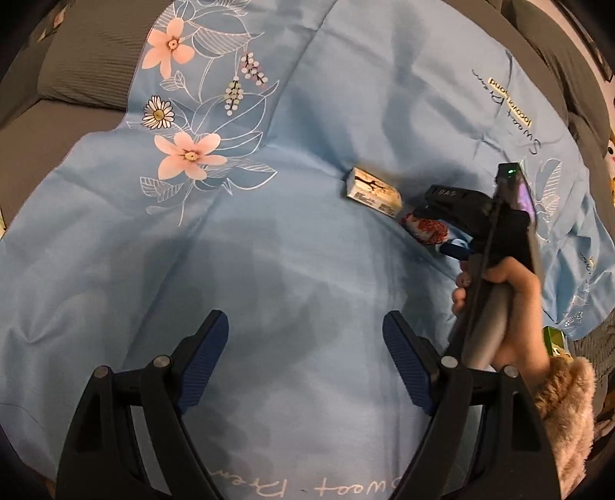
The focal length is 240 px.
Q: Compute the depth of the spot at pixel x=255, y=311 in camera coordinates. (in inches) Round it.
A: 7 inches
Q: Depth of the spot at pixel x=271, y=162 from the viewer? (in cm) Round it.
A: 28 centimeters
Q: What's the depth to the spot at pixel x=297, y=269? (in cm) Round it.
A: 20 centimeters
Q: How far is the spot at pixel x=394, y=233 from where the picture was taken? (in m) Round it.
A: 0.28 meters
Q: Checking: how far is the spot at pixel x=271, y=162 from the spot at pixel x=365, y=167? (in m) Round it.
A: 0.12 meters
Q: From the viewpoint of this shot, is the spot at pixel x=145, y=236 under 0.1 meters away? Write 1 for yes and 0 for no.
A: 0
